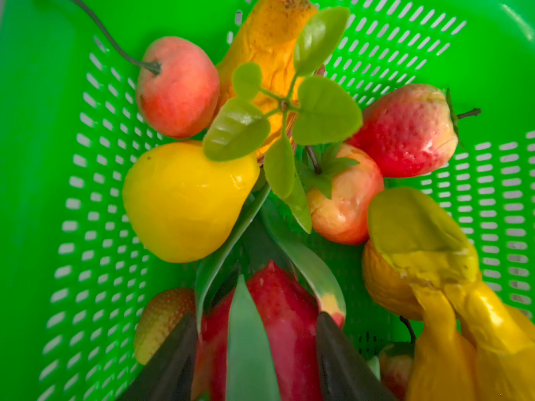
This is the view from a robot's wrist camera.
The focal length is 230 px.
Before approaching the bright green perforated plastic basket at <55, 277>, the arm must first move 6.9 cm to the left and 2.9 cm up.
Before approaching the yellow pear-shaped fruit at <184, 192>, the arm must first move 3.1 cm to the left and 4.5 cm up.
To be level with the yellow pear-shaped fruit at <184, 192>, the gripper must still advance 2.8 cm.
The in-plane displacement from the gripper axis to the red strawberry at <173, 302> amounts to 4.8 cm to the left and 2.2 cm down.
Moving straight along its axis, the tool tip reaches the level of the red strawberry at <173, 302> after 3.1 cm.
